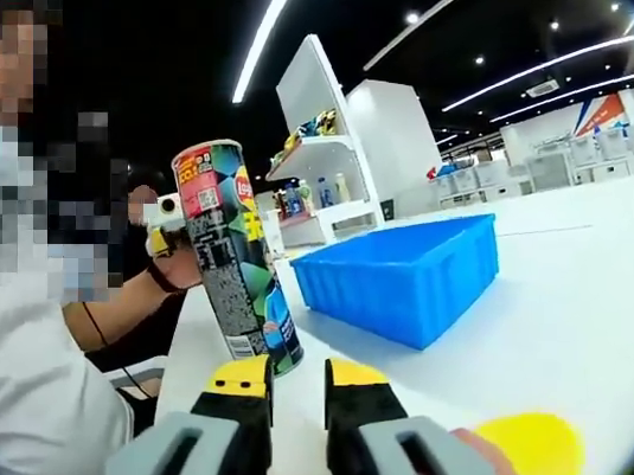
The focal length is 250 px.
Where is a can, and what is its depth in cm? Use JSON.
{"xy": [222, 213], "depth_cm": 18.2}
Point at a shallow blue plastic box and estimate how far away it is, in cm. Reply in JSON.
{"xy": [401, 283], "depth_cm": 16.7}
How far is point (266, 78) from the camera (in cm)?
281.1
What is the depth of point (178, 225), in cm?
35.5
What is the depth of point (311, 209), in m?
1.26
